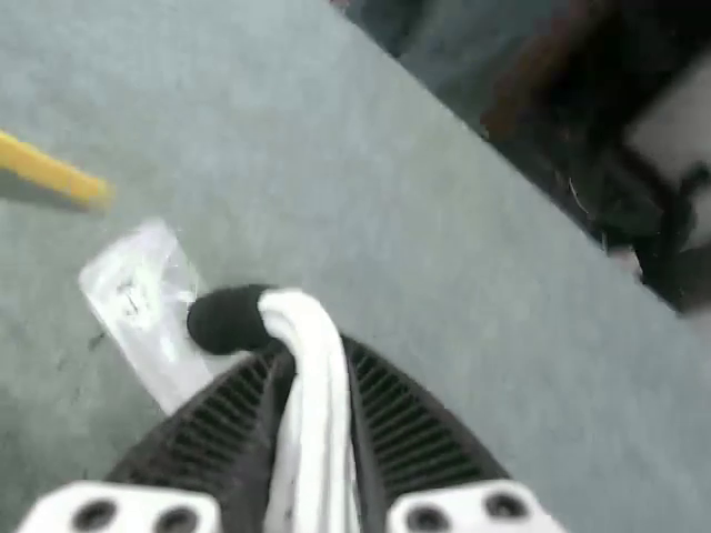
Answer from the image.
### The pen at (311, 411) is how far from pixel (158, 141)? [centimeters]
~34.7 centimeters

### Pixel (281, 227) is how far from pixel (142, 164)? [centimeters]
~11.5 centimeters

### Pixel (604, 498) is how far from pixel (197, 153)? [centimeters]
~41.6 centimeters

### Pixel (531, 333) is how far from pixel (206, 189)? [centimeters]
~29.4 centimeters

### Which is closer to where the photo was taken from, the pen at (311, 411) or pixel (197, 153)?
the pen at (311, 411)

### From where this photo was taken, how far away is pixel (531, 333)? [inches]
~17.0 inches

